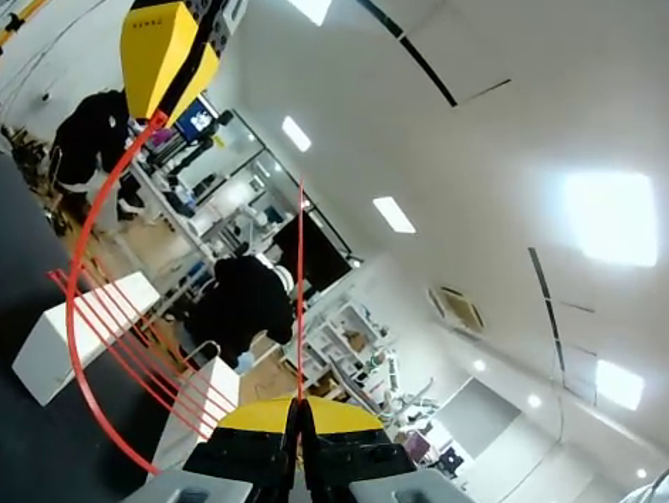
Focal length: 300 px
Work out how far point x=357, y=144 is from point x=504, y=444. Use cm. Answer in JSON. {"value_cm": 546.3}
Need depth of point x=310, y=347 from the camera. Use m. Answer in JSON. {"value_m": 4.768}
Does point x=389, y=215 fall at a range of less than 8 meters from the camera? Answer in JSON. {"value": true}
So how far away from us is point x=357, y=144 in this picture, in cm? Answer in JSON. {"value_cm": 346.9}
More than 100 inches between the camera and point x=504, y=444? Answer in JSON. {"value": true}
